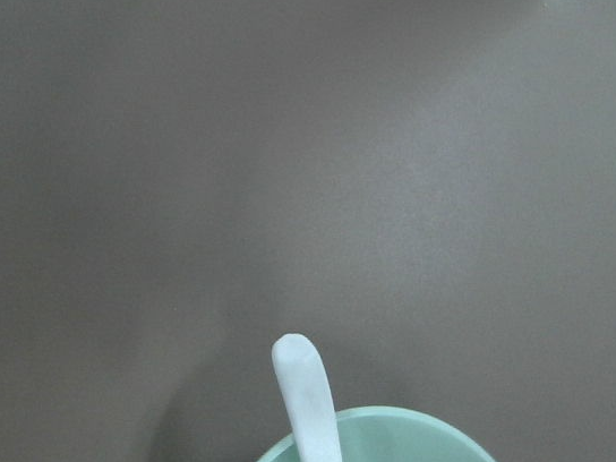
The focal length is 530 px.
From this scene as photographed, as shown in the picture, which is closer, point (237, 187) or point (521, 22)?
point (237, 187)

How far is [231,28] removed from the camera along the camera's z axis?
11.66 inches

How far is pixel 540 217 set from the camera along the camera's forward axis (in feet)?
1.063

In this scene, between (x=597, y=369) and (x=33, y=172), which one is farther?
(x=597, y=369)

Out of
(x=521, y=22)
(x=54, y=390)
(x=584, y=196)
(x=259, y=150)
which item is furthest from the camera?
(x=521, y=22)

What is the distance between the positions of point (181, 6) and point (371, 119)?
125 mm

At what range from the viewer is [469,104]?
334mm

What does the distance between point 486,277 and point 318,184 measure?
108 millimetres

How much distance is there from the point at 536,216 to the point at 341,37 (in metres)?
0.160

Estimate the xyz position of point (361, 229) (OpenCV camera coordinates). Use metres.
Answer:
(0.029, -0.001, 0.284)

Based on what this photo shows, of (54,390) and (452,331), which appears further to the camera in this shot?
(452,331)

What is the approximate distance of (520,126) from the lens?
1.120 feet

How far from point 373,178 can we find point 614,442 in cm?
19.5

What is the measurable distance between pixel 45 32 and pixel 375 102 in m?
0.182

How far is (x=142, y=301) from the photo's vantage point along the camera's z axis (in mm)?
238

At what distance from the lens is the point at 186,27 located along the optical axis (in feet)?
0.942

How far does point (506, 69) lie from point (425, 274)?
16.1 cm

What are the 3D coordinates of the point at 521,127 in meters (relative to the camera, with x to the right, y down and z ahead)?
(0.136, -0.066, 0.341)

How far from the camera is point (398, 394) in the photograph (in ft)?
0.863

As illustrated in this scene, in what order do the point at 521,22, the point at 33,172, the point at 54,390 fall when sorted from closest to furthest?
the point at 54,390, the point at 33,172, the point at 521,22

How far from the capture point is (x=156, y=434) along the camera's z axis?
224 mm

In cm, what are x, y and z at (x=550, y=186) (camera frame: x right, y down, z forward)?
(15.1, -2.8, 33.4)

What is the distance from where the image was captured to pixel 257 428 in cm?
23.8
